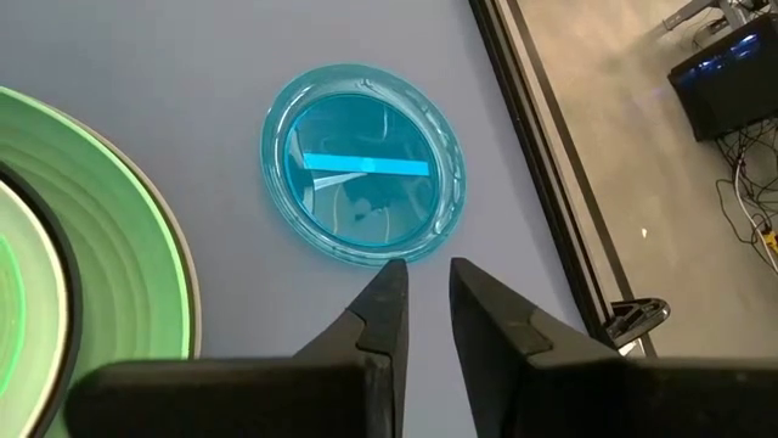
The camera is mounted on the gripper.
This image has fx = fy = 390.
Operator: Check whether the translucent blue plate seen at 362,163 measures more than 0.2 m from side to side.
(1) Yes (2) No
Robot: 2
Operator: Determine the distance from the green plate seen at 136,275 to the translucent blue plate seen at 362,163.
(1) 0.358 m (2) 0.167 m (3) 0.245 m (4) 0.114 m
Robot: 2
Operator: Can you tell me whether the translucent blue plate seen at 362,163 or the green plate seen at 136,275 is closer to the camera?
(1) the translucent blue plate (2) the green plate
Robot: 2
